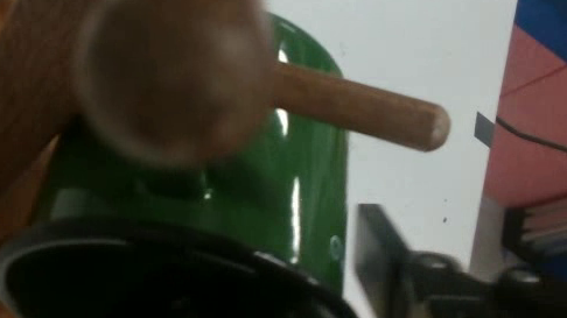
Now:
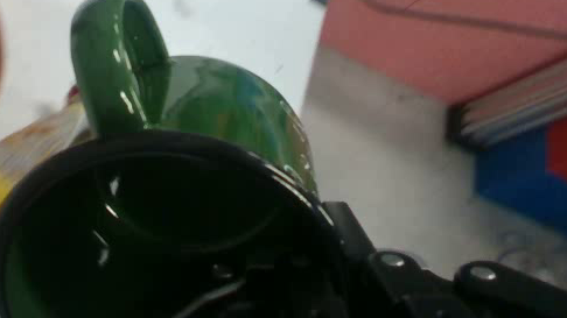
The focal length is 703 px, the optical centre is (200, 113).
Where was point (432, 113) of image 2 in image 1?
[490, 214]
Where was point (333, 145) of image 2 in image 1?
hidden
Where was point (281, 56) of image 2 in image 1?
[446, 203]
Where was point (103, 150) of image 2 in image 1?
moved
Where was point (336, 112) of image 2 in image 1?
hidden
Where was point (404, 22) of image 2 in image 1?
hidden
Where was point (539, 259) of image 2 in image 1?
out of view
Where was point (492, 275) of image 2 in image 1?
on the gripper
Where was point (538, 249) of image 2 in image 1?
out of view
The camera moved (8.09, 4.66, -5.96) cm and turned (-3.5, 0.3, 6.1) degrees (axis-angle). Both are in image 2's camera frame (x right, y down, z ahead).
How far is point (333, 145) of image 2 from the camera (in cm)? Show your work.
Match in image 1: hidden, so can't triangulate
Depth ≈ 116.6 cm
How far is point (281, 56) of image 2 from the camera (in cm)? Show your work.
Match in image 1: (446, 203)
Lens distortion: small
Without the rotation = (446, 203) rotated by (3.5, -0.3, -6.1) degrees = (447, 133)
Parallax in x = 447 − 281 = 166 px
Pixels from centre = 447 − 200 = 247 px
Depth = (focal length × move right − pixels from centre × move ahead) ÷ parallax = (703 × 8.09 − 247 × (-5.96)) ÷ 166 = (5687.27 − (-1472.12)) ÷ 166 = 7159.39 ÷ 166 = 43.1 cm
